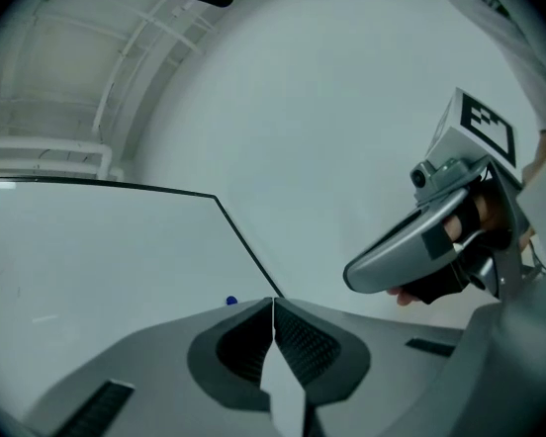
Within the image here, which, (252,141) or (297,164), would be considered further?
(252,141)

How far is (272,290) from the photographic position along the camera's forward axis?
0.45 metres

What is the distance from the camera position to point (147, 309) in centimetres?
18.0

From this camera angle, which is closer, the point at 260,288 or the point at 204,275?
the point at 204,275

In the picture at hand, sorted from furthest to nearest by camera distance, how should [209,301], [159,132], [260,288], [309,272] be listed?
[159,132] → [309,272] → [260,288] → [209,301]

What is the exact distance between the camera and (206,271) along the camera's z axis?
1.073 feet

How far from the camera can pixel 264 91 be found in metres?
0.56

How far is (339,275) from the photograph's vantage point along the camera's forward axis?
434 mm

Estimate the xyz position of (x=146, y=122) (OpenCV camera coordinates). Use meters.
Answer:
(-1.534, -1.199, 1.317)

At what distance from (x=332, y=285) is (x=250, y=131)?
67.2 centimetres

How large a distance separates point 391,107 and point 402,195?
11.38 inches

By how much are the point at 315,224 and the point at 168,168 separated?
1.07 meters

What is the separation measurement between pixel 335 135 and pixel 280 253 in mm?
445

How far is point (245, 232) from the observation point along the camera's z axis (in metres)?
0.60

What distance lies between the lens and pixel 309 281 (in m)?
0.48

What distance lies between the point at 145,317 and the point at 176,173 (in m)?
0.94

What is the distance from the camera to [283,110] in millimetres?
516

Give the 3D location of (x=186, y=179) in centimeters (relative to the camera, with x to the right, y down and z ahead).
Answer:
(-51.6, -23.7, 80.6)

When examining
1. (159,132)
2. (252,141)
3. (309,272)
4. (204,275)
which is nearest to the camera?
(204,275)

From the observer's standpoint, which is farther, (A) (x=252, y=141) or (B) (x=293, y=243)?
(A) (x=252, y=141)

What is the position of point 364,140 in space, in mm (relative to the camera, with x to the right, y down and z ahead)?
(282, -241, 393)

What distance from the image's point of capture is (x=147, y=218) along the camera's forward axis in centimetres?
29.6

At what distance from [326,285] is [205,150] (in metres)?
0.84
